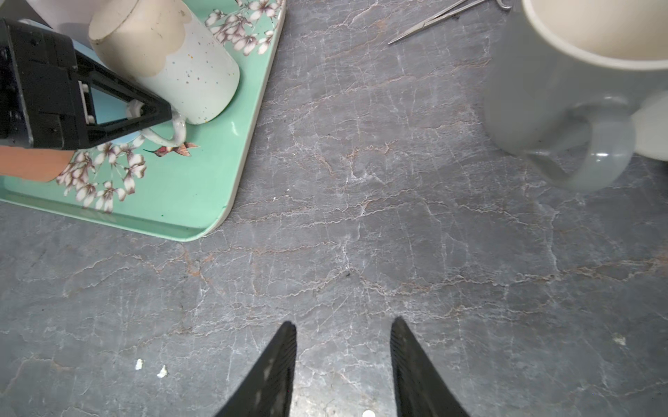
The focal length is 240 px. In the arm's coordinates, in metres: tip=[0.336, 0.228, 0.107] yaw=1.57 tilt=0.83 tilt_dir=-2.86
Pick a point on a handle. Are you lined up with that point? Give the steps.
Handle: pixel (606, 113)
Going straight down, the gripper lands at: (376, 309)
Offset right in the image ≈ 0.114 m
Offset up in the image ≈ 0.080 m
Image right, in the arm's axes = (cos(yaw), sin(yaw)) = (cos(1.57), sin(1.57)) = (0.001, 1.000)
Image up, in the arm's axes = (-sin(yaw), cos(yaw)) = (-1.000, 0.001)
Move = offset right × image right + offset up × image up = 0.114 × (0.001, 1.000) + 0.080 × (-1.000, 0.001) = (-0.080, 0.114) m
Goal = tip + move = (0.336, 0.228) + (-0.080, 0.114) = (0.256, 0.342) m
Distance to move = √((-0.080)² + 0.114²) = 0.139 m
Lined up (within 0.02 m)? 0.139 ≥ 0.02, so no
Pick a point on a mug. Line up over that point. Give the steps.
Mug: pixel (576, 87)
Going straight down, the gripper lands at: (376, 309)
Offset right in the image ≈ 0.106 m
Offset up in the image ≈ 0.093 m
Image right, in the arm's axes = (cos(yaw), sin(yaw)) = (cos(1.57), sin(1.57)) = (0.001, 1.000)
Image up, in the arm's axes = (-sin(yaw), cos(yaw)) = (-1.000, 0.001)
Move = offset right × image right + offset up × image up = 0.106 × (0.001, 1.000) + 0.093 × (-1.000, 0.001) = (-0.093, 0.106) m
Goal = tip + move = (0.336, 0.228) + (-0.093, 0.106) = (0.243, 0.334) m
Distance to move = √((-0.093)² + 0.106²) = 0.141 m
Lined up to begin with (within 0.02 m)? 0.141 ≥ 0.02, so no
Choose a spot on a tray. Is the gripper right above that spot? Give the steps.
Tray: pixel (179, 202)
Going straight down, the gripper lands at: (376, 309)
Offset right in the image ≈ -0.205 m
Offset up in the image ≈ 0.098 m
Image right, in the arm's axes = (cos(yaw), sin(yaw)) = (cos(1.57), sin(1.57)) = (0.001, 1.000)
Image up, in the arm's axes = (-sin(yaw), cos(yaw)) = (-1.000, 0.001)
Move = offset right × image right + offset up × image up = -0.205 × (0.001, 1.000) + 0.098 × (-1.000, 0.001) = (-0.098, -0.205) m
Goal = tip + move = (0.336, 0.228) + (-0.098, -0.205) = (0.238, 0.023) m
Distance to move = √((-0.098)² + (-0.205)²) = 0.227 m
Lined up (within 0.02 m)? 0.227 ≥ 0.02, so no
